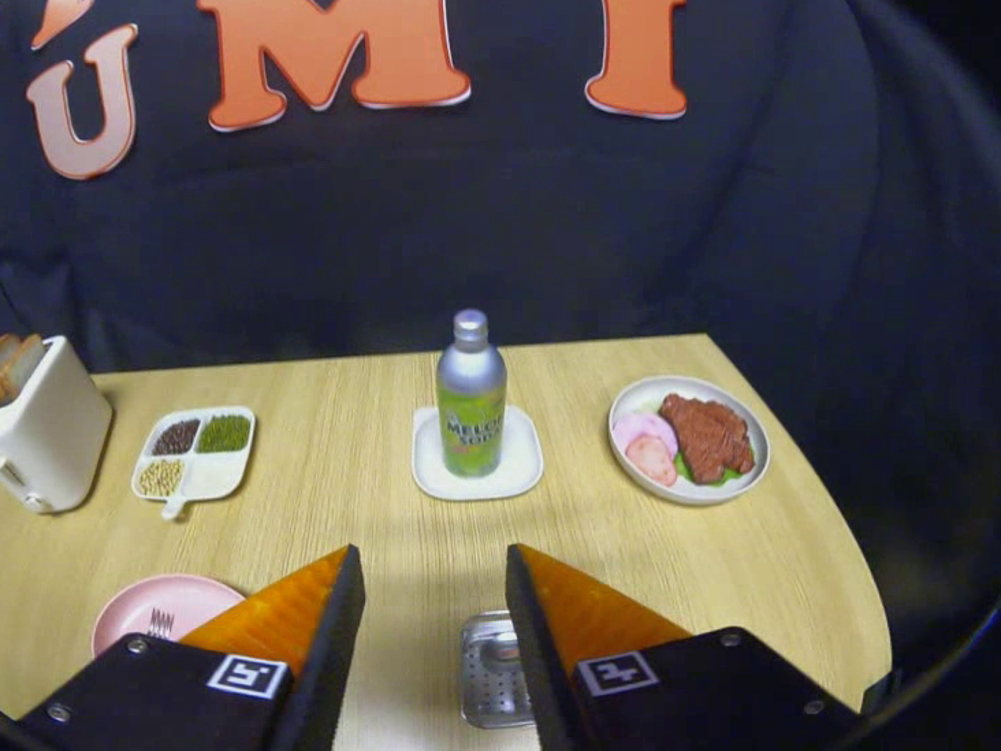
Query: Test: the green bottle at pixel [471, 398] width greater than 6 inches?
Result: no
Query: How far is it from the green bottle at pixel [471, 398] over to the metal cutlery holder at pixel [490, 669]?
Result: 0.254 meters
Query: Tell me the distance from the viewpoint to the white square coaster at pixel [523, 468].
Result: 0.463 meters
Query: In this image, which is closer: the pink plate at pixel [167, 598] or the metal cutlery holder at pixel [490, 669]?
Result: the metal cutlery holder
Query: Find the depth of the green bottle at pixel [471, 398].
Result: 0.374 meters
